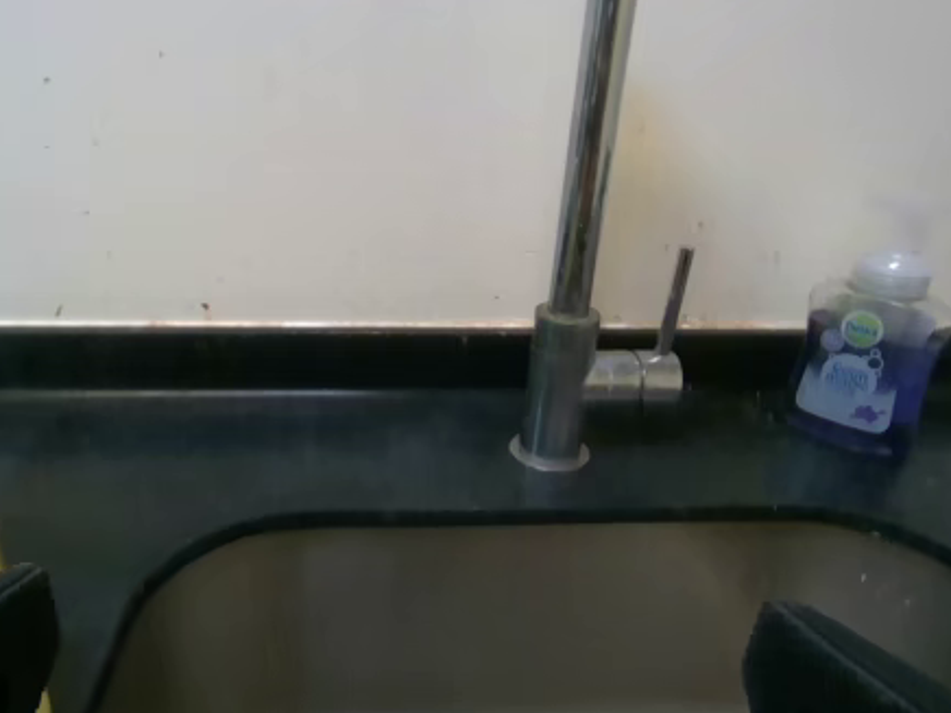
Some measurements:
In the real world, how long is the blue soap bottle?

around 12.5cm

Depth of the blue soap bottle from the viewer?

around 43.3cm

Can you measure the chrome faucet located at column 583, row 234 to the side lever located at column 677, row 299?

around 8.9cm

